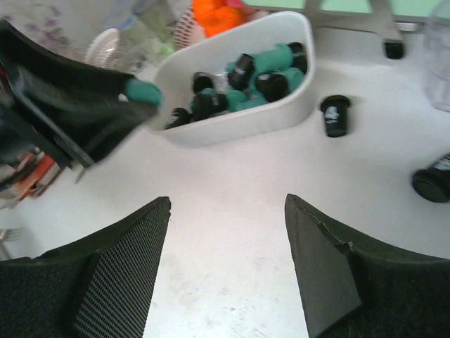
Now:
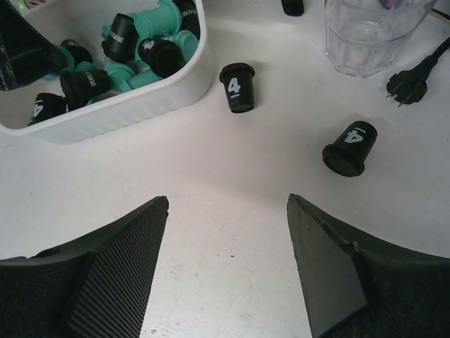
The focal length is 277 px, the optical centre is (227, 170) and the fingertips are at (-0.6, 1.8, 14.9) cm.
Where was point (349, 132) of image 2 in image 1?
[440, 160]
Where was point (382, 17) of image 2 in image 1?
out of view
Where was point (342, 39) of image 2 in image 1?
[442, 78]
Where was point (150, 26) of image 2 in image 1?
[266, 63]
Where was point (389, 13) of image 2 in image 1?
out of view
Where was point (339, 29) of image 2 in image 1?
[439, 71]
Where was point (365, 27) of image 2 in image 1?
out of view
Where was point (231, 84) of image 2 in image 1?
[330, 111]
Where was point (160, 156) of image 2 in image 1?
[258, 166]
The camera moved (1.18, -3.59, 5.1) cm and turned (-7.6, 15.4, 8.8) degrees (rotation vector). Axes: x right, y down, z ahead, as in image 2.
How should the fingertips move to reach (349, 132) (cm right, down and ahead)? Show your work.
In image 1: (440, 160)
Lens distortion: small
Without the rotation = (440, 160) rotated by (7.6, -15.4, -8.8) degrees = (337, 104)
Disparity in y = 104 − 132 = -28 px
Pixels from centre = 104 − 170 = -66 px
Depth = (focal length × move down − pixels from centre × move ahead) ÷ disparity = (277 × (-3.59) − (-66) × 5.1) ÷ (-28) = (-994.43 − (-336.6)) ÷ (-28) = -657.83 ÷ (-28) = 23.5 cm
Right of the camera = (x − centre x) × depth ÷ focal length = (349 − 227) × 23.5 ÷ 277 = 10.4 cm
Down from the camera = (y − centre y) × depth ÷ focal length = (132 − 170) × 23.5 ÷ 277 = -3.2 cm
From the fingertips = (right, down, depth) − fingertips = (10.4, -3.2, 23.5) − (-0.6, 1.8, 14.9) = (11.0, -5.0, 8.6) cm
Between the fingers? no
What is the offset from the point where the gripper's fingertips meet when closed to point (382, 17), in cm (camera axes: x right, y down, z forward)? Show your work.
In image 1: out of view, so can't triangulate
Depth ≈ 19.0 cm
Right of the camera ≈ 10.8 cm
Down from the camera ≈ -10.7 cm
From the fingertips = (right, down, depth) − fingertips = (10.8, -10.7, 19.0) − (-0.6, 1.8, 14.9) = (11.4, -12.5, 4.1) cm
Between the fingers? no
